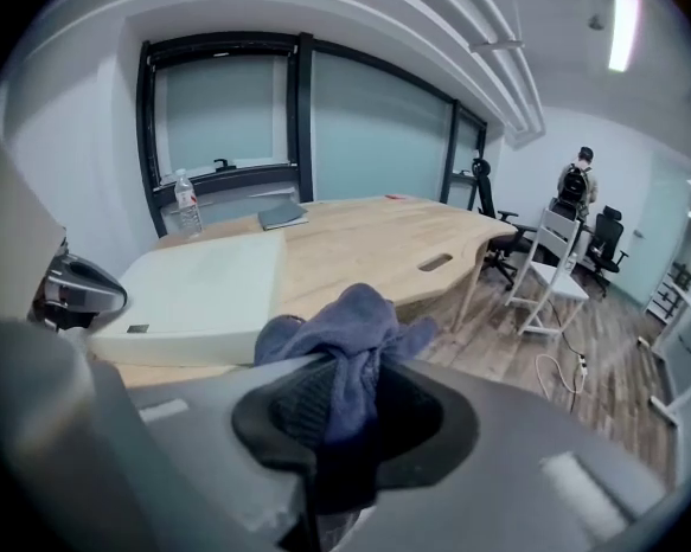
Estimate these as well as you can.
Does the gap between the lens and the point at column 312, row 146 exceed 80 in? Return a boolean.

false

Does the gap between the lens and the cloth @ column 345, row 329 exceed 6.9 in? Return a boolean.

false

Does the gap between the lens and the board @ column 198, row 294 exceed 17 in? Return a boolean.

false

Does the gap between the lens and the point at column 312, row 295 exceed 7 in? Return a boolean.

true

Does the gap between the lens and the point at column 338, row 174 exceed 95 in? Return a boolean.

false

